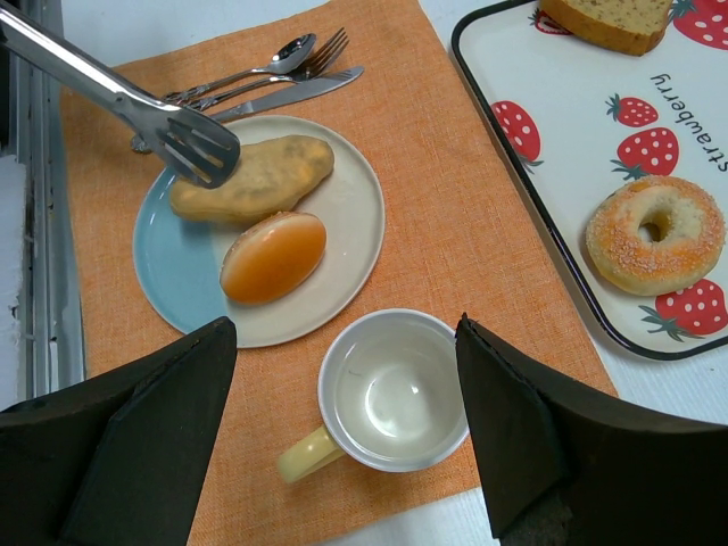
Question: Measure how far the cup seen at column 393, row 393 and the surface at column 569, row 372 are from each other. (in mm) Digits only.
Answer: 121

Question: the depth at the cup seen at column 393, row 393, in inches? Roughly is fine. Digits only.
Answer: 12

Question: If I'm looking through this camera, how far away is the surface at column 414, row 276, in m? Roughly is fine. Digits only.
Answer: 0.35

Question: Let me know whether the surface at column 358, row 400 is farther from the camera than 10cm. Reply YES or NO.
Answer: YES

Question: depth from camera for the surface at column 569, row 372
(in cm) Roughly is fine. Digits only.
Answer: 30

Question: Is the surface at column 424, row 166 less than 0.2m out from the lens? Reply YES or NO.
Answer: NO

